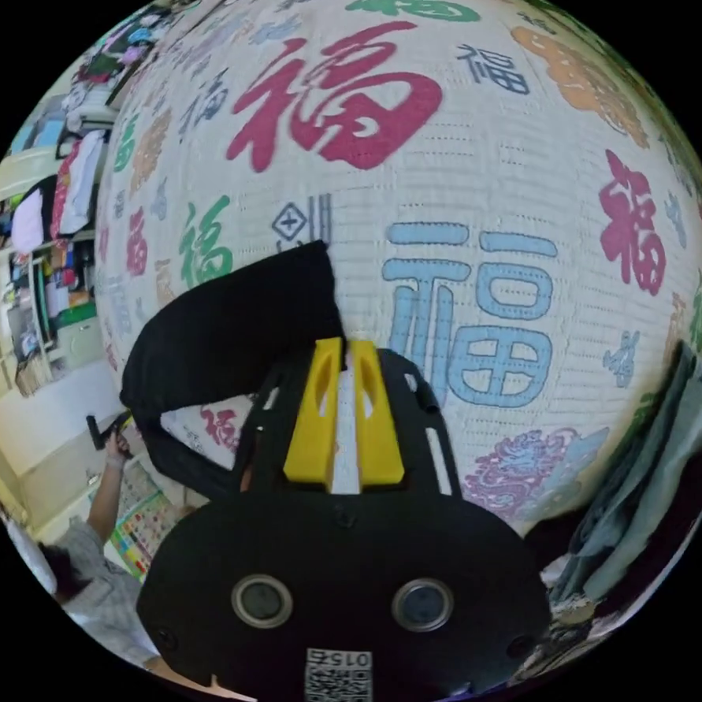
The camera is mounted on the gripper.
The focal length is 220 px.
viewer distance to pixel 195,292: 22.7 cm
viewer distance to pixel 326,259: 17.2 cm
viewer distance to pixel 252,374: 24.4 cm
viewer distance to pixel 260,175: 16.1 cm
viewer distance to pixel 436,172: 12.5 cm
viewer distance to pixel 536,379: 15.3 cm
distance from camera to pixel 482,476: 19.8 cm
